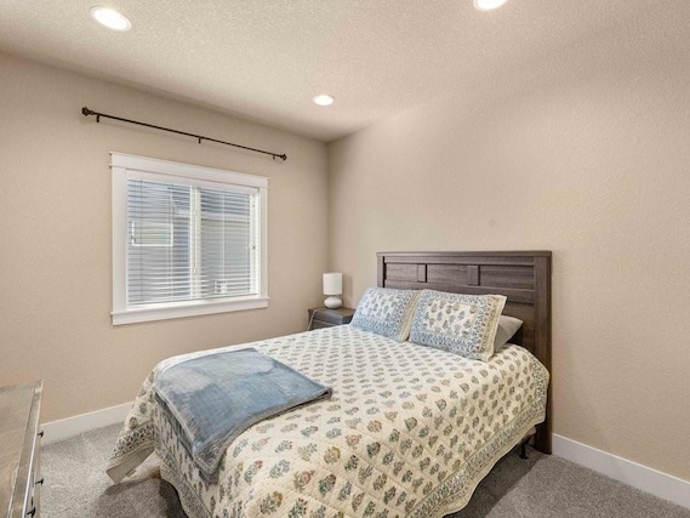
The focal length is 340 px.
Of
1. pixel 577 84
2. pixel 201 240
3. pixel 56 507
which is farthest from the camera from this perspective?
pixel 201 240

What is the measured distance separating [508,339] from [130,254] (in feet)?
9.46

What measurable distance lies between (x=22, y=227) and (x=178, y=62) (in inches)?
60.5

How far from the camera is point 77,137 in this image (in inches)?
97.6

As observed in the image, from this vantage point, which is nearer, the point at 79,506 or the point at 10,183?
the point at 79,506

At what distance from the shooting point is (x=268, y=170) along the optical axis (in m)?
3.50

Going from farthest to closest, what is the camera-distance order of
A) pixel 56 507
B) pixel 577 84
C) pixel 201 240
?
pixel 201 240 → pixel 577 84 → pixel 56 507

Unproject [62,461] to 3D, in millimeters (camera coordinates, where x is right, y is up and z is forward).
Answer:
(-1785, -1280, 2159)

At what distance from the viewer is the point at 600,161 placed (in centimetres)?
201

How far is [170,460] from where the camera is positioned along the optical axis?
1.67 meters

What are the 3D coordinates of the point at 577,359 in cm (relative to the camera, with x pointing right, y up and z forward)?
(147, -64, 213)

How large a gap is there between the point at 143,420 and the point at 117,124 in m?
2.17

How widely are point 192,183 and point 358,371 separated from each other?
225 centimetres

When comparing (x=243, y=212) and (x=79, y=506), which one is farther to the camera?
(x=243, y=212)

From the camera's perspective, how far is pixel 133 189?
108 inches

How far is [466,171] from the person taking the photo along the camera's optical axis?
269 cm

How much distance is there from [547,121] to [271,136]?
249 centimetres

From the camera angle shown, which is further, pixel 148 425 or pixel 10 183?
pixel 10 183

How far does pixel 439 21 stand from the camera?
1888 mm

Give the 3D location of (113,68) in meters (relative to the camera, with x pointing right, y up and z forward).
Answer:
(-1.63, 1.34, 2.41)

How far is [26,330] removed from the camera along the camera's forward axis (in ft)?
7.64

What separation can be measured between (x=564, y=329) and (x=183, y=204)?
10.2 ft

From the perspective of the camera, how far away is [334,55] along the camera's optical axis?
2.22m
